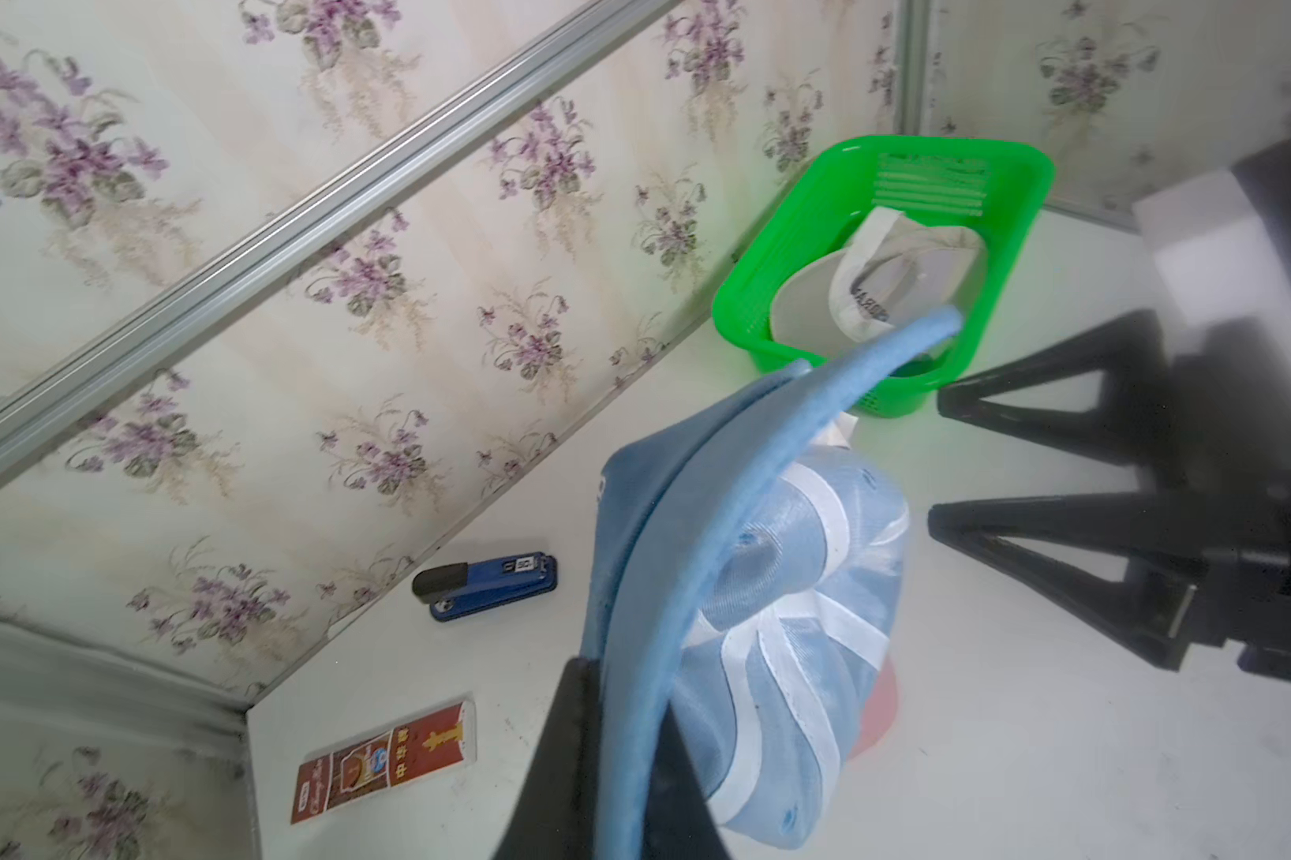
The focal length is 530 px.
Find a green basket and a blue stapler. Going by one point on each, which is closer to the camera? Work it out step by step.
Green basket: pixel (737, 305), depth: about 64.3 cm
Blue stapler: pixel (492, 585), depth: about 56.9 cm
Depths: 56.9 < 64.3
Closer to the camera: blue stapler
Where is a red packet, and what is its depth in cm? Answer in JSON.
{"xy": [386, 763], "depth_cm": 51.8}
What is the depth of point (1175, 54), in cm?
57.8
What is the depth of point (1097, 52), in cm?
62.7
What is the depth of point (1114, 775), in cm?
36.5
